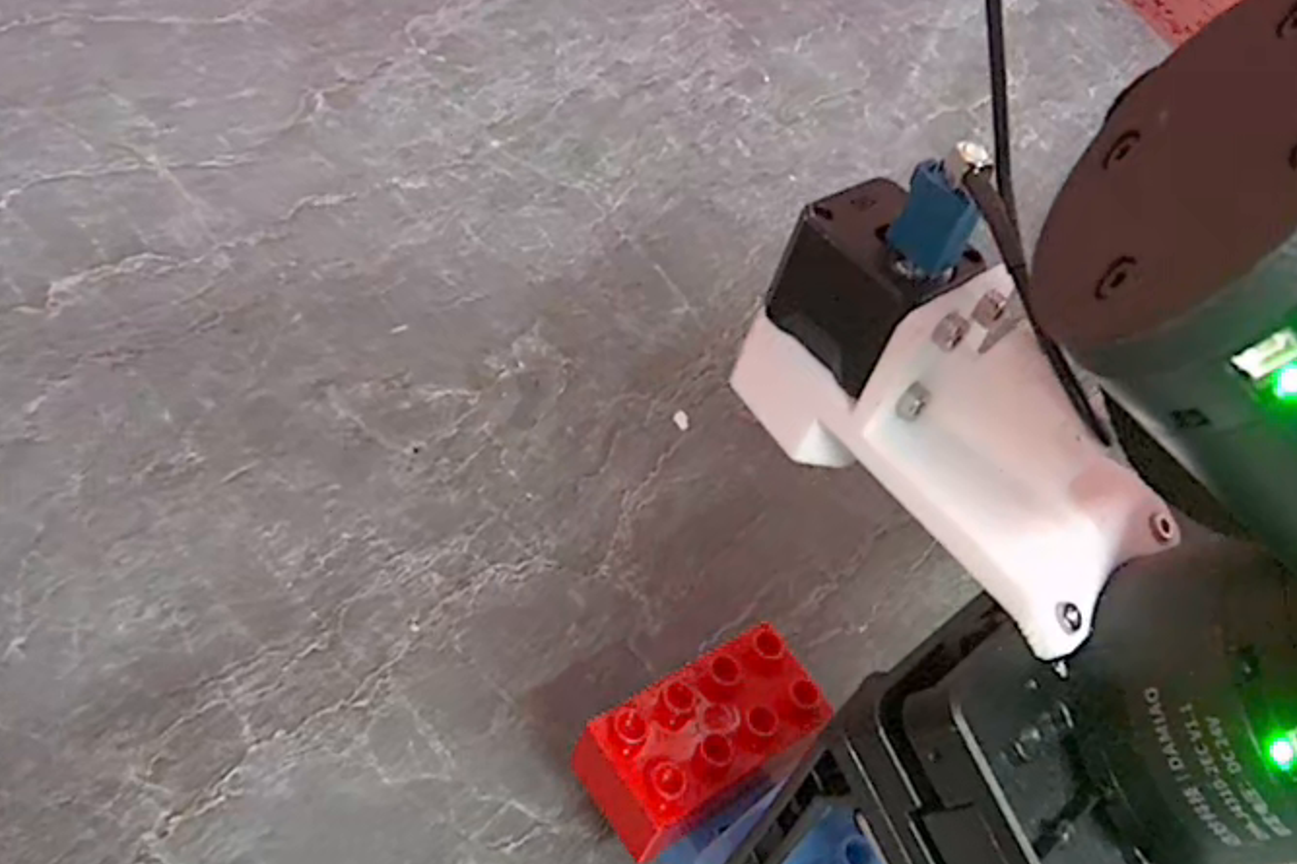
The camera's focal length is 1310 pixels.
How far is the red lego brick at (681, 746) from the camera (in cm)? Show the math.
Actual size ≈ 6.5 cm
Edge pixels: (599, 807), (797, 662)
Size in pixels = √((797 - 599)² + (807 - 662)²) = 245 px
Depth = focal length × actual size / size in pixels = 1310 × 6.5 / 245 = 34.8 cm
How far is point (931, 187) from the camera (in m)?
0.248
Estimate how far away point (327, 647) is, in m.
0.355
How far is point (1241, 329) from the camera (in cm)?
14.6
